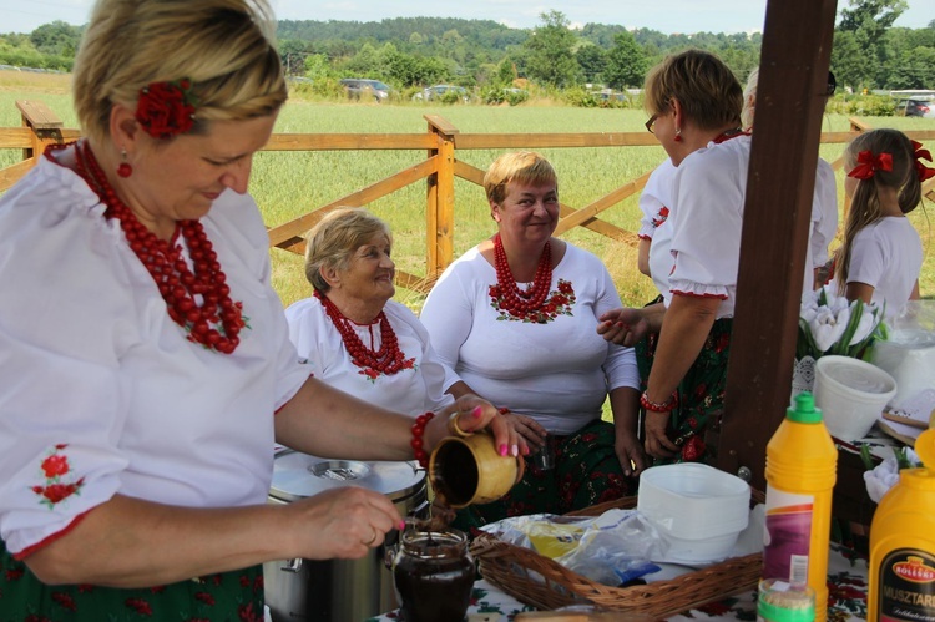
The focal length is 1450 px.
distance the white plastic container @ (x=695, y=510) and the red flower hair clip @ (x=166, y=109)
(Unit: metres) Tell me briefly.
Best guess: 1.0 m.

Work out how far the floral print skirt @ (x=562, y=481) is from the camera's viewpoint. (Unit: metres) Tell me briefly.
Depth: 3.5 m.

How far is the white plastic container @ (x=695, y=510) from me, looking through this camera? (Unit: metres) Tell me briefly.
2.1 m, roughly.

